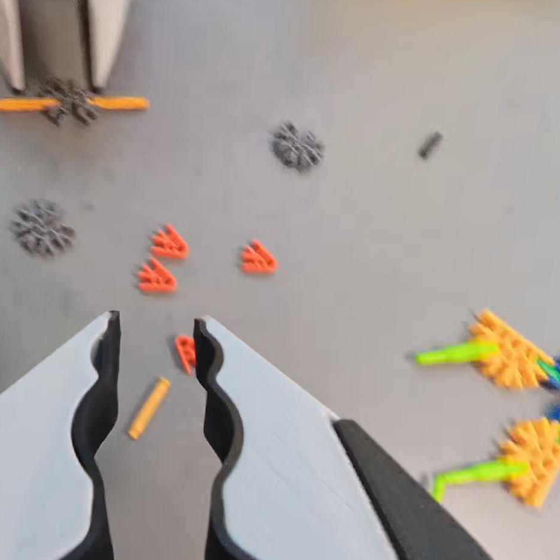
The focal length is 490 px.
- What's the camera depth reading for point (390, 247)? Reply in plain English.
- Roughly 0.244 m from the viewpoint.
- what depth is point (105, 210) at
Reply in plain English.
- I'd estimate 0.198 m.
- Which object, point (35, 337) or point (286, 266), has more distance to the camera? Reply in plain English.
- That would be point (286, 266).
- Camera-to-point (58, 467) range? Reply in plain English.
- That's 0.073 m.
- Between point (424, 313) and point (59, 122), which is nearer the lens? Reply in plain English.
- Point (59, 122) is nearer the lens.
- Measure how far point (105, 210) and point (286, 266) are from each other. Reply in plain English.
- ~0.080 m
